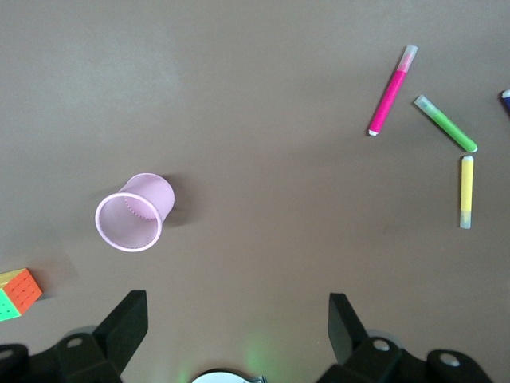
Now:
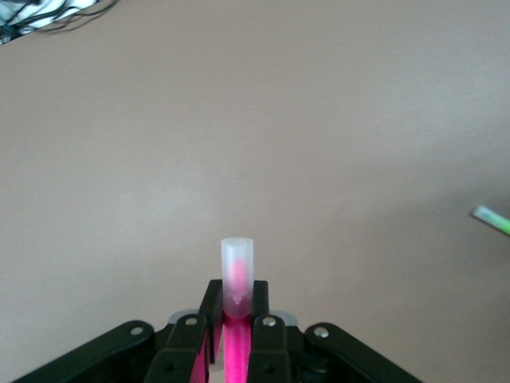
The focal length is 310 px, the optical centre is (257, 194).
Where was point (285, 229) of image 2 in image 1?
[248, 100]
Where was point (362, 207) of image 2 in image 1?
[322, 85]
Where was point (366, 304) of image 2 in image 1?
[311, 174]
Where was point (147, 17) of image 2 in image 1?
out of view
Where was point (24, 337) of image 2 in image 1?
out of view
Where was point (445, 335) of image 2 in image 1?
[369, 202]
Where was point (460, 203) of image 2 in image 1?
[407, 90]
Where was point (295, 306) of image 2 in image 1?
[250, 173]
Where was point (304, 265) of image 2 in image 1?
[262, 136]
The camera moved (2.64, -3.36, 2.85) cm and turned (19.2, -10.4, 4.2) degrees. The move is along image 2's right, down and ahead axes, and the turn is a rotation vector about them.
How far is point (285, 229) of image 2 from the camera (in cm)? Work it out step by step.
Match in image 1: (248, 100)
Lens distortion: small
Corrected for the turn = (248, 100) rotated by (-19.2, 10.4, -4.2) degrees = (301, 205)
Parallax in y = 205 - 229 = -24 px
Pixels from centre = 205 - 194 = 11 px
Depth = (focal length * move down - pixels from centre * move ahead) / parallax = (310 * (-3.36) - 11 * 2.85) / (-24) = (-1041.6 - 31.35) / (-24) = -1072.95 / (-24) = 44.7 cm
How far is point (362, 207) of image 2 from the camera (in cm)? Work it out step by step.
Match in image 1: (322, 85)
Lens distortion: small
Corrected for the turn = (322, 85) rotated by (-19.2, 10.4, -4.2) degrees = (374, 184)
Parallax in y = 184 - 207 = -23 px
Pixels from centre = 184 - 194 = -10 px
Depth = (focal length * move down - pixels from centre * move ahead) / parallax = (310 * (-3.36) - (-10) * 2.85) / (-23) = (-1041.6 - (-28.5)) / (-23) = -1013.1 / (-23) = 44.0 cm
